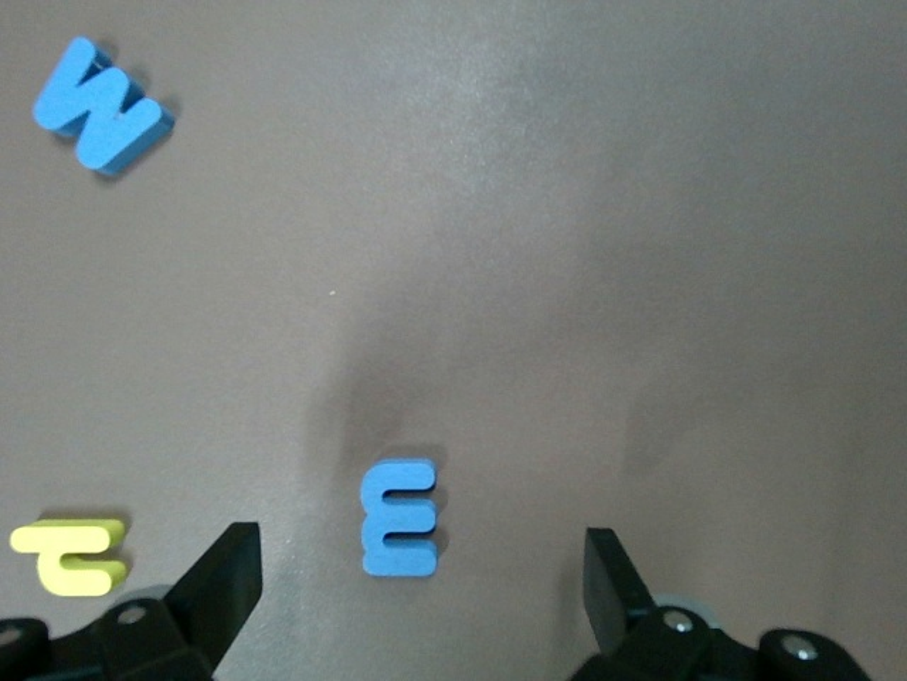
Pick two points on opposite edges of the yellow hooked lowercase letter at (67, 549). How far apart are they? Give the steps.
True span ~ 2.5 cm
Edges: (67, 520), (69, 597)
Apparent span = sqrt((69 - 67)**2 + (597 - 520)**2) = 77 px
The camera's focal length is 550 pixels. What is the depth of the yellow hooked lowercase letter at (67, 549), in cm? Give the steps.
Depth = focal length * true span / apparent span = 550 * 2.5 / 77 = 17.9 cm
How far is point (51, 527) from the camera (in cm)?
18.0
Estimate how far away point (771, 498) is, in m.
0.175
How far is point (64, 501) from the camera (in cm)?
18.7
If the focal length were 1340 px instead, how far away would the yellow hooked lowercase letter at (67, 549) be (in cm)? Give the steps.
Depth = focal length * true span / apparent span = 1340 * 2.5 / 77 = 43.5 cm
